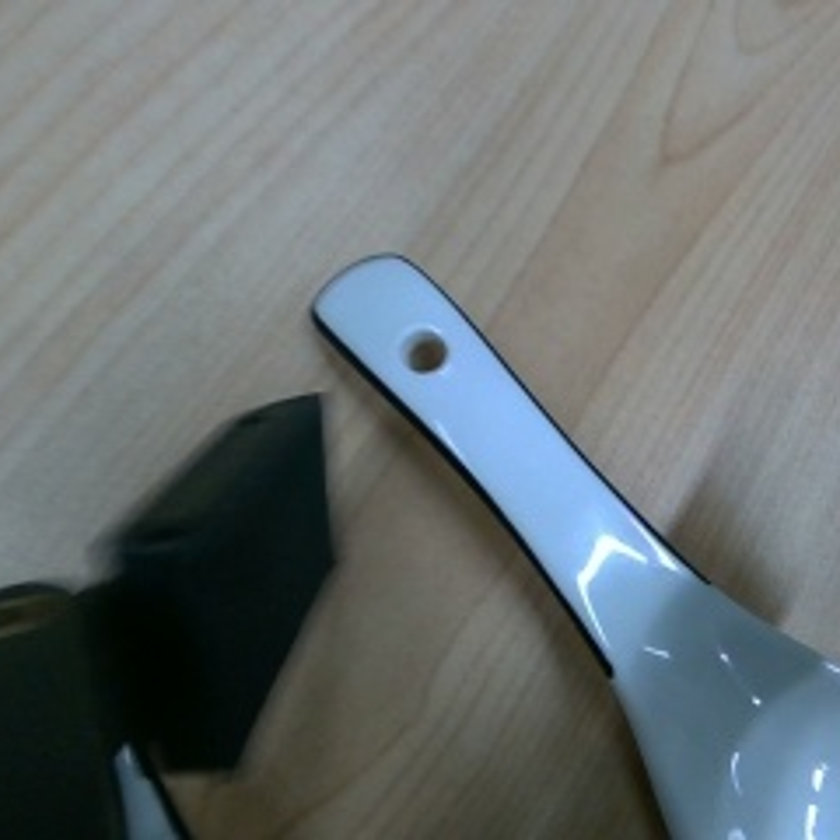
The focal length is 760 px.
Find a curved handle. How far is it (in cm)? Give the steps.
Pixel: (386, 316)
Endpoints: (469, 479), (543, 414)
Size in pixels = √((543 − 469)² + (479 − 414)²) = 98 px
True size ≈ 1.4 cm
Distance = focal length × true size / size in pixels = 760 × 1.4 / 98 = 10.9 cm
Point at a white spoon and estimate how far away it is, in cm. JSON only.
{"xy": [789, 754], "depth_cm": 8.5}
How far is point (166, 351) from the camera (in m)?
0.111
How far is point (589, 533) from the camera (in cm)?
9.2
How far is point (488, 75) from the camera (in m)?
0.133
